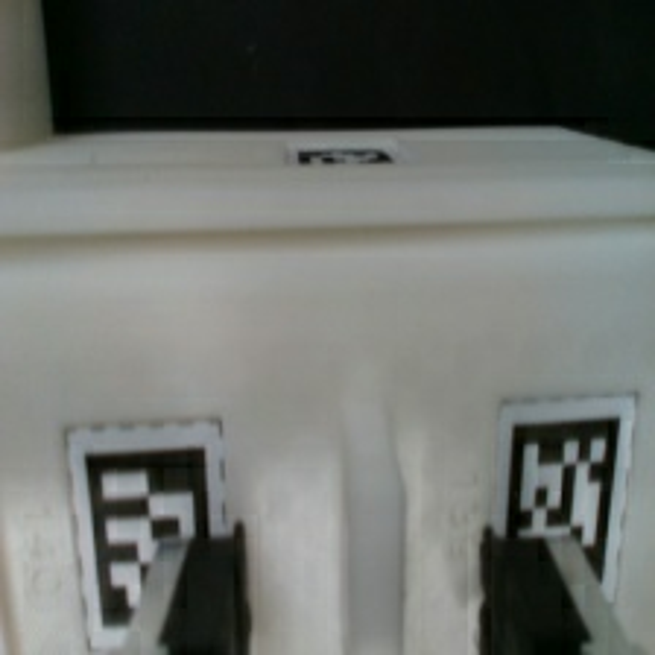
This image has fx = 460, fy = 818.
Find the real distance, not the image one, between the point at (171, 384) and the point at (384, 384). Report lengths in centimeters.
3.5 cm
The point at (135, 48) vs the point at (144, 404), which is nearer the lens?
the point at (144, 404)
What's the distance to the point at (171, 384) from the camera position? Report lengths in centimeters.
7.6 cm
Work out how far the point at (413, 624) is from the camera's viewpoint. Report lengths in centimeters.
8.7 cm
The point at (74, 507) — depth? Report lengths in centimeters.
7.8 cm
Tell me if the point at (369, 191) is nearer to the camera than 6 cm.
no
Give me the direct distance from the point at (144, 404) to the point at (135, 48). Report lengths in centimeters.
6.6 cm
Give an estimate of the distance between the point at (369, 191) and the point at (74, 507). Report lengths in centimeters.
5.8 cm
